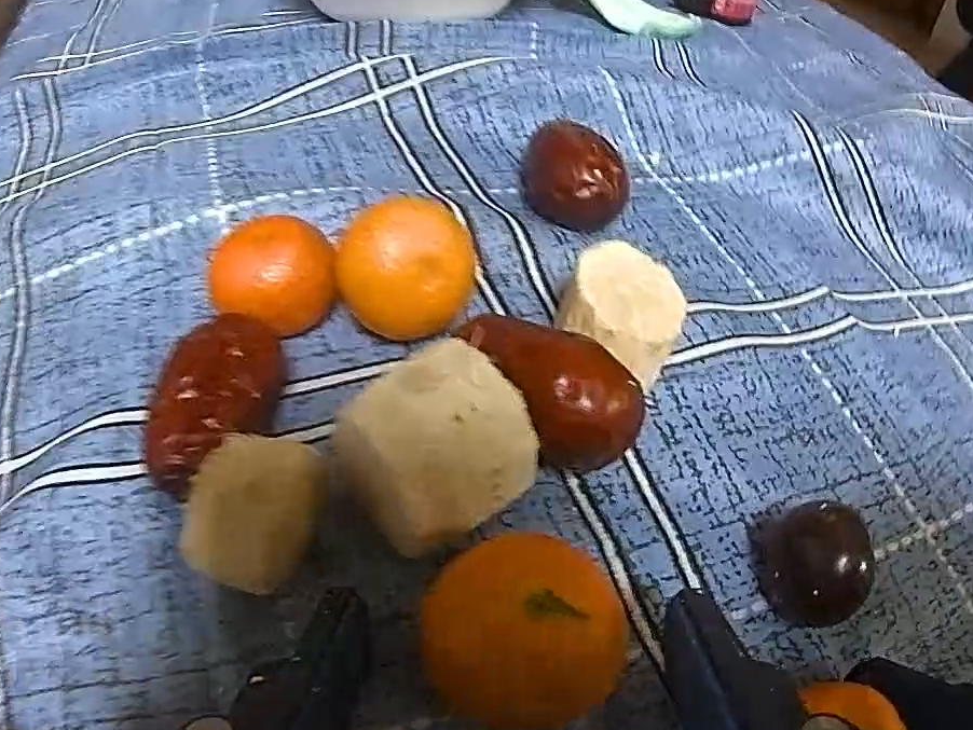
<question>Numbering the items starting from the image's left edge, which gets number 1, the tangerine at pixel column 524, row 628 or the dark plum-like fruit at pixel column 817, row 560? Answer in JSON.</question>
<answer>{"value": "the tangerine"}</answer>
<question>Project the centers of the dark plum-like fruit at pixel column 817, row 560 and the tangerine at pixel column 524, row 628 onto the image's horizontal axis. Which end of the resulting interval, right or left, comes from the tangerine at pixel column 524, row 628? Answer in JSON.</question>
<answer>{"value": "left"}</answer>
